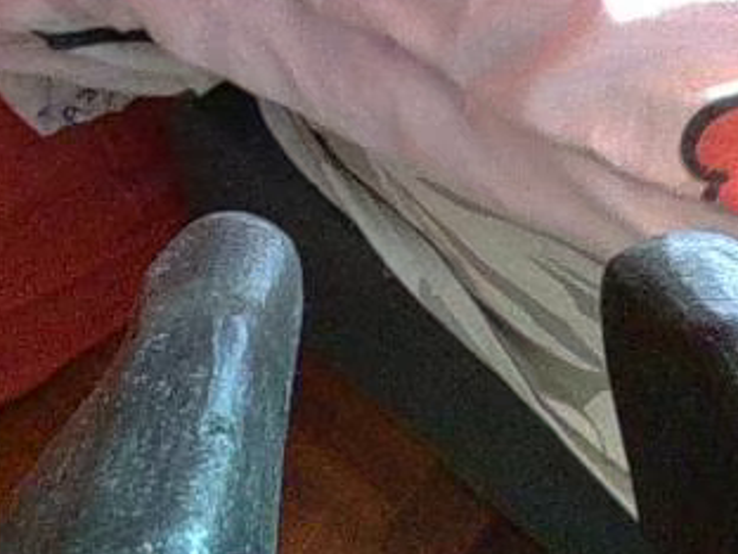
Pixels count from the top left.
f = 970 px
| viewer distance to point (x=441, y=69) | 291 mm. |
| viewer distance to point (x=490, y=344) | 423 mm. |
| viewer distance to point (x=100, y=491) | 61 mm. |
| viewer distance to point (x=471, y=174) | 306 mm. |
